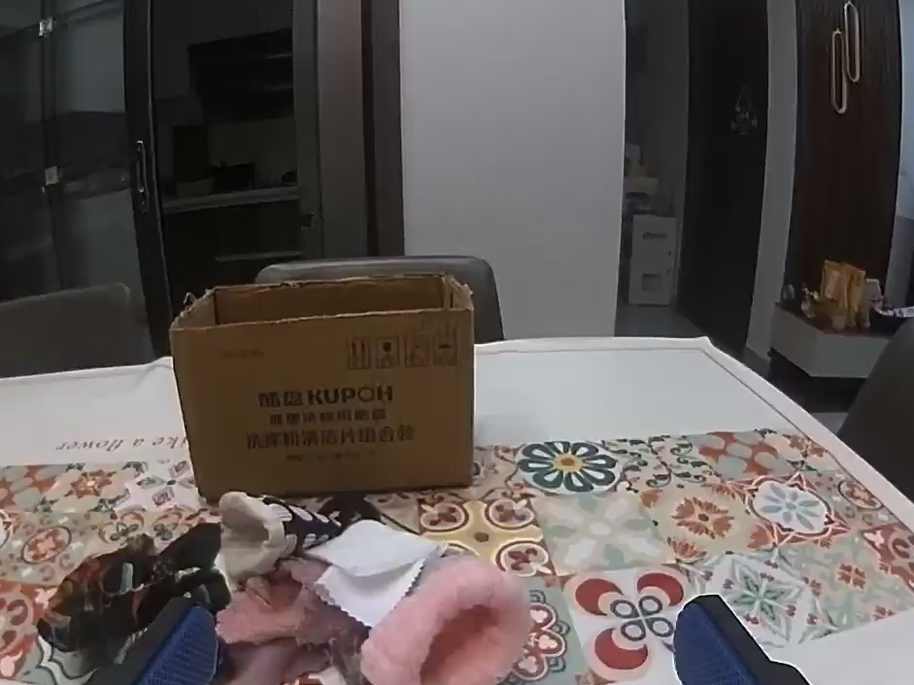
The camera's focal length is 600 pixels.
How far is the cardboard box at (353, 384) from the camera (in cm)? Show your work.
Physical size ≈ 23.1 cm
Edge pixels: (178, 395), (473, 378)
Size in the image = √((473 − 178)² + (395 − 378)²) = 295 px
Distance from the camera = focal length × physical size ÷ size in the image = 600 × 23.1 ÷ 295 = 47.0 cm
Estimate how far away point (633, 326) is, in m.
3.310
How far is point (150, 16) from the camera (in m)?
1.263
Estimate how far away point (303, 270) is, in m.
0.857
